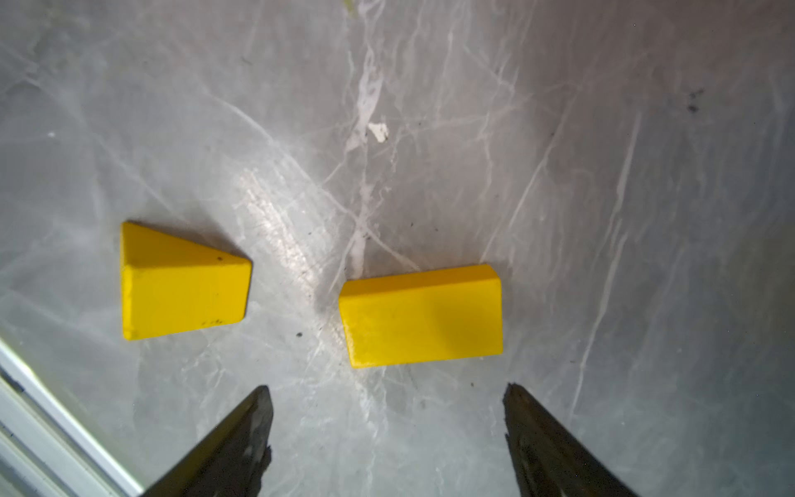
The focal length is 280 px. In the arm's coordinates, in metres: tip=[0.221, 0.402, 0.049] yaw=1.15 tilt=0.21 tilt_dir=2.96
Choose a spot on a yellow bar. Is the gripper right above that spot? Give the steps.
Yellow bar: pixel (420, 316)
Spot straight below the gripper: (388, 364)
Gap right in the picture ≈ 0.012 m
Gap up in the picture ≈ 0.020 m
Picture right, in the arm's axes = (cos(yaw), sin(yaw)) = (cos(1.15), sin(1.15)) = (0.408, 0.913)
Picture up, in the arm's axes = (-sin(yaw), cos(yaw)) = (-0.913, 0.408)
Move = gap right · picture right + gap up · picture up = 0.012 · (0.408, 0.913) + 0.020 · (-0.913, 0.408) = (-0.013, 0.019) m
New position = tip + move = (0.221, 0.402) + (-0.013, 0.019) = (0.208, 0.421) m
Length of the move = √((-0.013)² + 0.019²) = 0.023 m
Lined up (within 0.02 m)? 0.023 ≥ 0.02, so no
